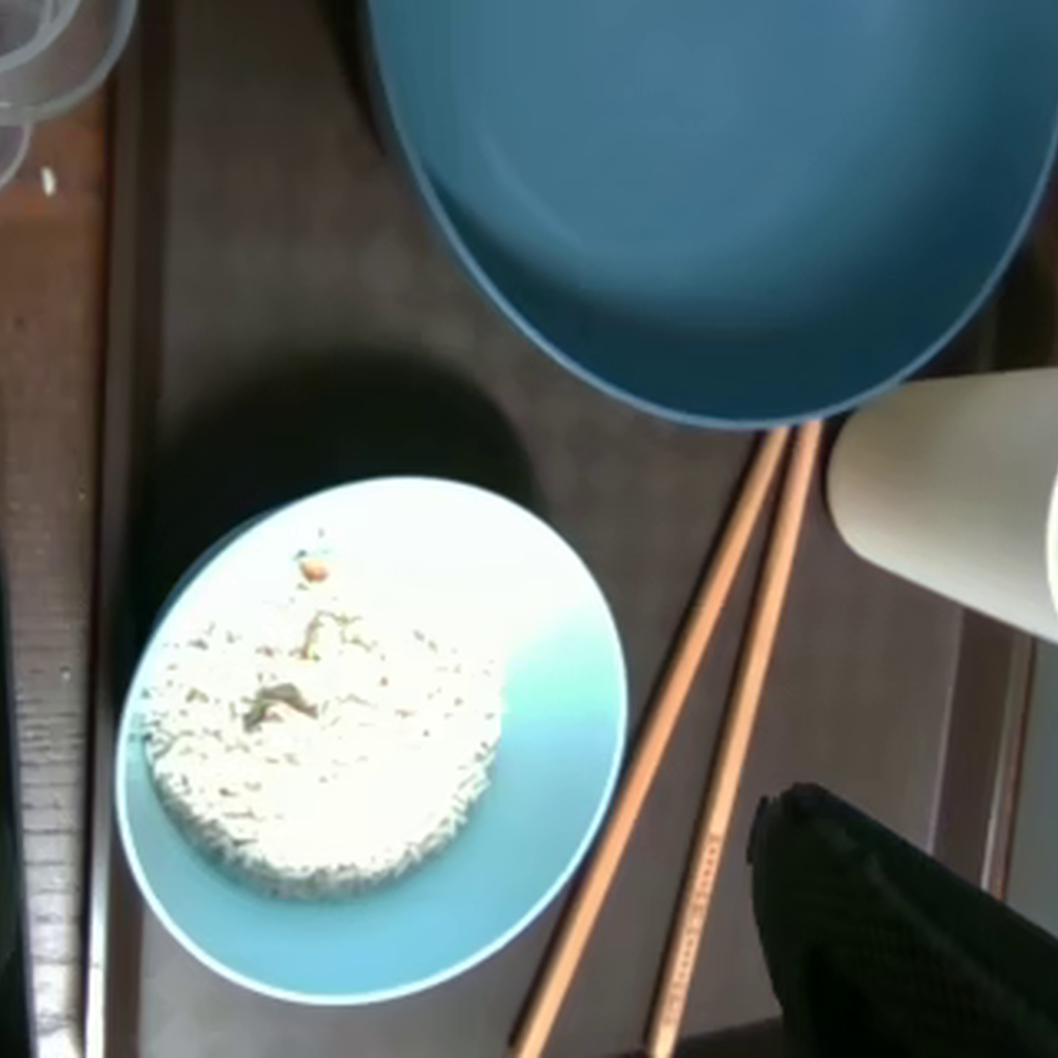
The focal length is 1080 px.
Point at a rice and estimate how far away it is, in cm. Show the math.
Location: (320, 714)
Edges: (213, 858), (407, 614)
Size in the image = √((407 − 213)² + (858 − 614)²) = 312 px
Physical size ≈ 7.5 cm
Depth = focal length × physical size / size in the image = 1080 × 7.5 / 312 = 26.0 cm
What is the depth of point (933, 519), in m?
0.285
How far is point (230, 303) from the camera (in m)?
0.258
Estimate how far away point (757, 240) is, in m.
0.304
